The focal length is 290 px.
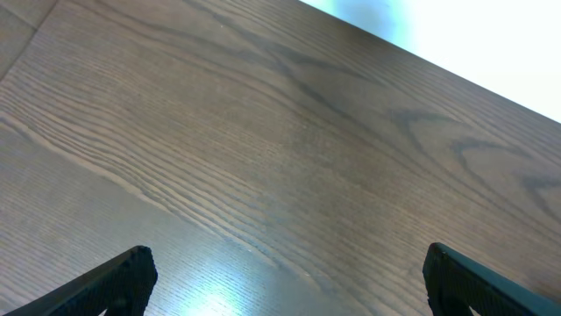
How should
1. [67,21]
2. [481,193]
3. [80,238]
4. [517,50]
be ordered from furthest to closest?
[67,21]
[481,193]
[80,238]
[517,50]

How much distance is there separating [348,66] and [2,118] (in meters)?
0.491

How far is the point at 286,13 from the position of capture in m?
0.427

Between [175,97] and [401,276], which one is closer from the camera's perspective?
[401,276]

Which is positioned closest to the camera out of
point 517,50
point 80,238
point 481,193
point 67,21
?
point 517,50

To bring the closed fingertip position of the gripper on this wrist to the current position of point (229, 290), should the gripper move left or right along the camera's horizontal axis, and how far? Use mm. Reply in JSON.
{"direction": "left", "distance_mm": 67}

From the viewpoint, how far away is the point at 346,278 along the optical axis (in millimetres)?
368

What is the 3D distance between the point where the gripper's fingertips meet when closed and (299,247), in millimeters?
290

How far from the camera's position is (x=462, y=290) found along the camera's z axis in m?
0.075

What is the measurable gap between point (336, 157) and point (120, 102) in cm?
31.2

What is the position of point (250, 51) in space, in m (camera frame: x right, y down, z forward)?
(-0.047, -0.157, 0.416)

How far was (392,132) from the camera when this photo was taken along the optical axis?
401mm

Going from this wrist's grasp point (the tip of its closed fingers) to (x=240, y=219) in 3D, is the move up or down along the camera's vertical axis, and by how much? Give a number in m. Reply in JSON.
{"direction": "down", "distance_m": 0.047}

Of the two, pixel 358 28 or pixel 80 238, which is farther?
pixel 358 28

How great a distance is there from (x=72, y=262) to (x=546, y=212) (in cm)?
63.8

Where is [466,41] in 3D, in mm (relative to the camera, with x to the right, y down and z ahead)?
(231, -147, 354)

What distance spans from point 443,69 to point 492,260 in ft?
0.899

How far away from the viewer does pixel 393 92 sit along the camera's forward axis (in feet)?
1.349

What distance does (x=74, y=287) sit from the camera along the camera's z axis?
0.067 m

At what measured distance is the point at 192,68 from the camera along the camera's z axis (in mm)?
409

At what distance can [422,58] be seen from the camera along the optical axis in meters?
0.420

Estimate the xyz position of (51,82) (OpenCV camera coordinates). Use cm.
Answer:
(-32.9, -10.8, 40.0)

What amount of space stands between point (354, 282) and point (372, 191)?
0.120m

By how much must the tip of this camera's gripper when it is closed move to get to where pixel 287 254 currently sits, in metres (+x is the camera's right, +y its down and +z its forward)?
(0.008, 0.091, 0.275)

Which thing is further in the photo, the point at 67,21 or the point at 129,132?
the point at 67,21

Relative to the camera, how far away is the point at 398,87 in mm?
413
